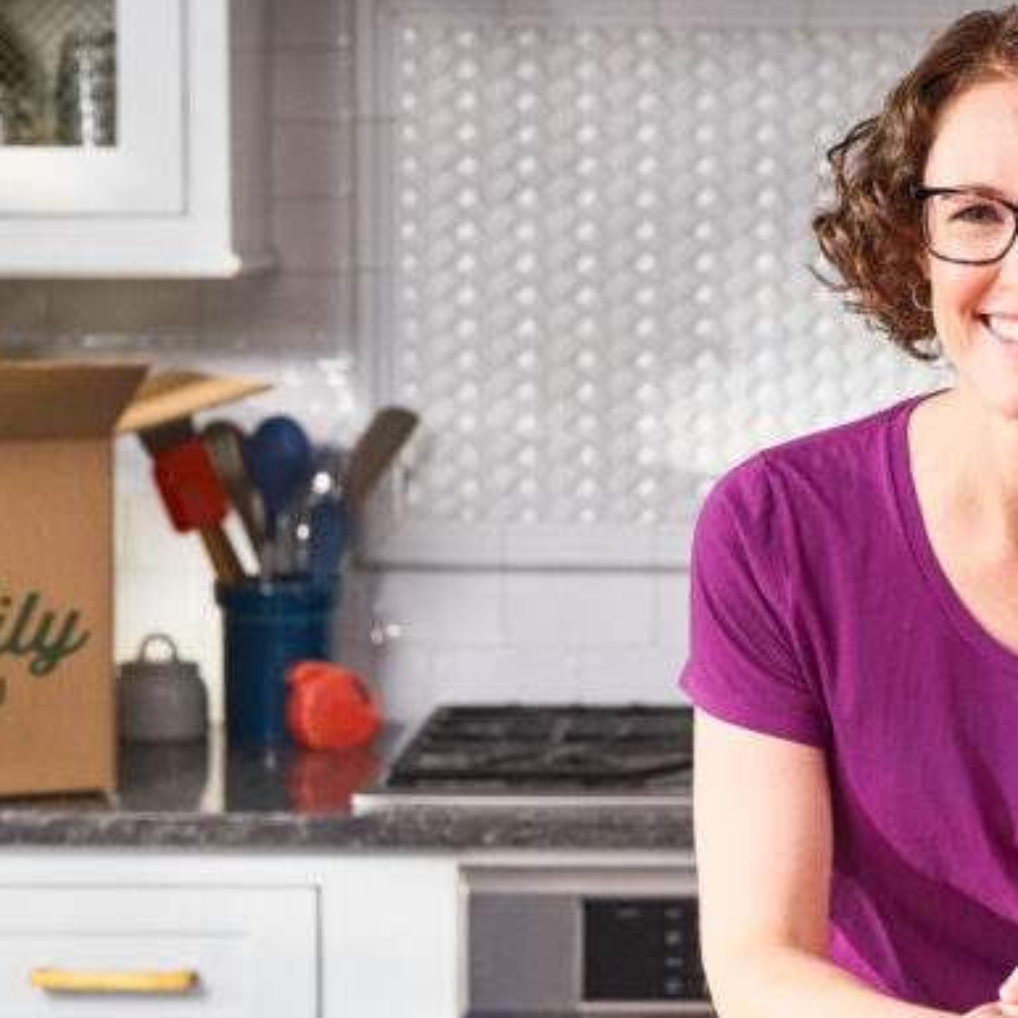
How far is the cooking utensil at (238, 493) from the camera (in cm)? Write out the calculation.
Edge pixels: (205, 423), (260, 566)
True span ≈ 18.3 cm
Span in pixels = √((260 − 205)² + (566 − 423)²) = 153 px
Focal length ≈ 2750 px
Distance from the camera = focal length × true span / span in pixels = 2750 × 18.3 / 153 = 328.9 cm
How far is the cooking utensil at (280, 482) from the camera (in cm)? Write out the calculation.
Edge pixels: (279, 414), (279, 548)
True span ≈ 15.9 cm
Span in pixels = 548 − 414 = 134 px
Distance from the camera = focal length × true span / span in pixels = 2750 × 15.9 / 134 = 326.3 cm
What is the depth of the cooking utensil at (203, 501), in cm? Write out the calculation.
Edge pixels: (164, 423), (228, 583)
True span ≈ 20.0 cm
Span in pixels = √((228 − 164)² + (583 − 423)²) = 172 px
Distance from the camera = focal length × true span / span in pixels = 2750 × 20.0 / 172 = 319.8 cm
